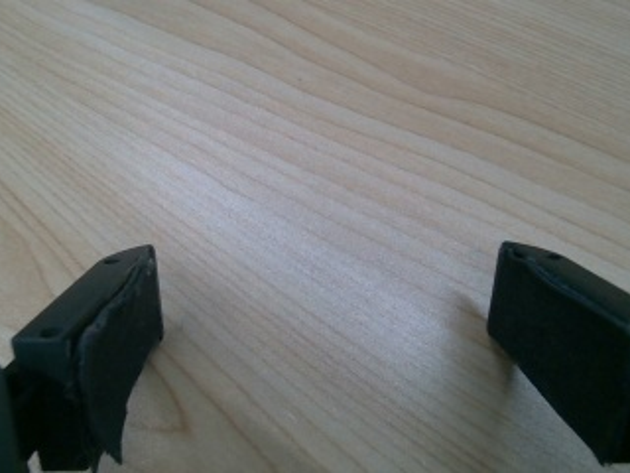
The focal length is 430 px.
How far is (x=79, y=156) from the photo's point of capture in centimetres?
12.4

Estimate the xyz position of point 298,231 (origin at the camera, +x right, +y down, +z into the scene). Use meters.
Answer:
(-0.005, -0.001, 0.116)

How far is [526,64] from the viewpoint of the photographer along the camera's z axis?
0.152 m

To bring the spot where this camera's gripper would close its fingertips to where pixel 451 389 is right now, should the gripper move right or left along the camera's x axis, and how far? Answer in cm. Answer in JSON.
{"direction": "right", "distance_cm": 2.9}

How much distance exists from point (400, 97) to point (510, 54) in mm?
47

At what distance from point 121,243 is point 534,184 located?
0.385ft

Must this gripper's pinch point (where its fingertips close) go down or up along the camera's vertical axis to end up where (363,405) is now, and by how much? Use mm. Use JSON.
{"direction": "down", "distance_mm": 31}

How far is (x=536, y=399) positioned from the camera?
0.324ft

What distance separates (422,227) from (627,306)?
0.057 m

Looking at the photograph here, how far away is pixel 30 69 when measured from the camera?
5.52 inches

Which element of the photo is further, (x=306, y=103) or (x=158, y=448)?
(x=306, y=103)

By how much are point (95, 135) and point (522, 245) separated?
121 mm

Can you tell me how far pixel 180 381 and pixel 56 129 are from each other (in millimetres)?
89

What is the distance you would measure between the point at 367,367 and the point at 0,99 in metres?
0.141

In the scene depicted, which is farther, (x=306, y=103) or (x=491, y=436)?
(x=306, y=103)

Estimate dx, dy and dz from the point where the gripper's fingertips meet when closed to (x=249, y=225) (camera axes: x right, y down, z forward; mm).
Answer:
(-20, -9, 3)

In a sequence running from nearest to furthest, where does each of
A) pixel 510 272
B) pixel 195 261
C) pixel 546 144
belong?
pixel 510 272 → pixel 195 261 → pixel 546 144

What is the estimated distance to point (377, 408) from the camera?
0.095 meters

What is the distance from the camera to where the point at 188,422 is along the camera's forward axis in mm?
91

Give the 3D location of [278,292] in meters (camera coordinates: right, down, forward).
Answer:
(-0.009, 0.014, 0.107)

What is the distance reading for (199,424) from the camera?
0.299ft

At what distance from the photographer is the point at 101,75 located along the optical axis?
140mm

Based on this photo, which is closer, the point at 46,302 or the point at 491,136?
the point at 46,302

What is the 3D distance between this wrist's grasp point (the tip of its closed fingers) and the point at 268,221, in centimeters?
1.9

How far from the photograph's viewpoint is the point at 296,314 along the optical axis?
0.343 ft

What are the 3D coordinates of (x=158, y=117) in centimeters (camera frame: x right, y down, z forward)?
(-5.0, -3.8, 13.3)

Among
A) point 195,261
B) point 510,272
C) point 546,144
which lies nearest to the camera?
point 510,272
